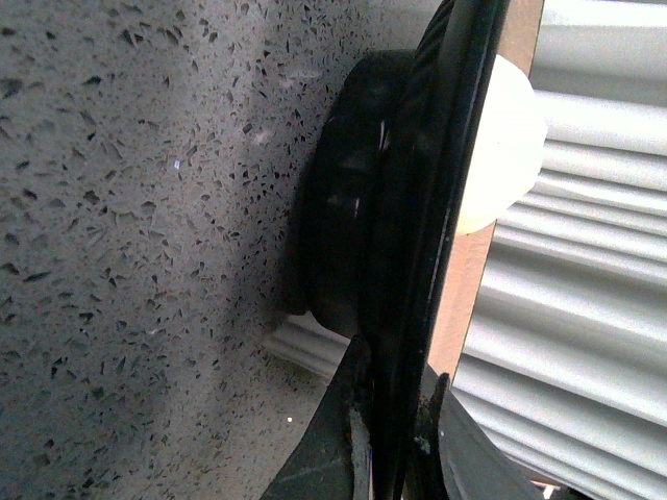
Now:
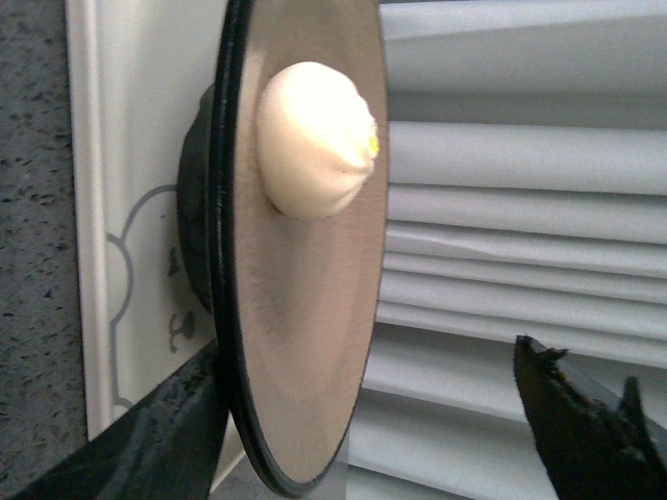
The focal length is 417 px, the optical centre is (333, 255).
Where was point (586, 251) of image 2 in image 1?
[623, 219]
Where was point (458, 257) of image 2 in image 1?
[529, 210]
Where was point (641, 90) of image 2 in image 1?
out of view
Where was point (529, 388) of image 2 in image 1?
on the gripper
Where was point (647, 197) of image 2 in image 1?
out of view
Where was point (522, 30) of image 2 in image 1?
[615, 57]
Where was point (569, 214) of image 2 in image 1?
[617, 191]
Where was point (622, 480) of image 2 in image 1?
on the gripper
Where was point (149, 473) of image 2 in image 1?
on the gripper
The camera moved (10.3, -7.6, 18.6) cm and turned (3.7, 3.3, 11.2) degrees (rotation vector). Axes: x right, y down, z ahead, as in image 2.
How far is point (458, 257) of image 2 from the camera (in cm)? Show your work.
Match in image 1: (529, 210)
Lens distortion: small
Corrected for the turn = (529, 210) rotated by (-3.7, -3.3, -11.2) degrees = (490, 204)
Disparity in y = 204 - 257 = -53 px
Pixels from centre = 204 - 255 = -51 px
Depth = (focal length * move down - pixels from centre * move ahead) / disparity = (417 * (-7.6) - (-51) * 18.6) / (-53) = (-3169.2 - (-948.6)) / (-53) = -2220.6 / (-53) = 41.9 cm
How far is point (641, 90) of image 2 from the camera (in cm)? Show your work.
Match in image 1: out of view, so can't triangulate
Estimated depth: about 35.7 cm
